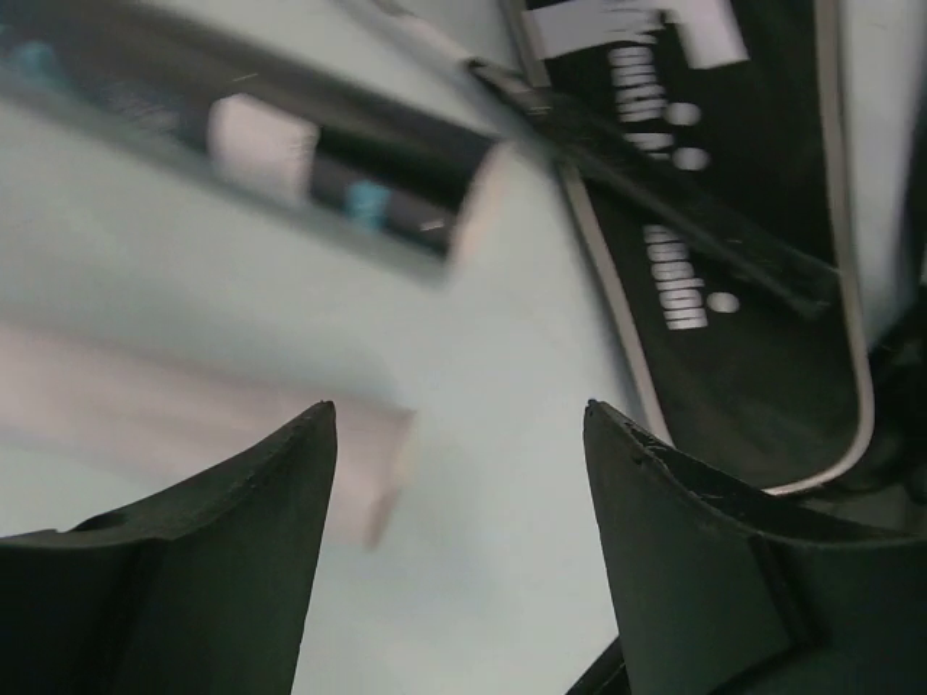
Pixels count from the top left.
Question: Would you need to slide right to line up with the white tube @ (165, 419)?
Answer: no

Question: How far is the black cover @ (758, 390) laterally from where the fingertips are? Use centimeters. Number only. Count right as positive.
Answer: 14.3

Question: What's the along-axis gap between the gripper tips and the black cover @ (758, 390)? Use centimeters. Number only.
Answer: 7.8

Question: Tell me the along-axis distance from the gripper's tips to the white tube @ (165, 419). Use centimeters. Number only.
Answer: 5.1

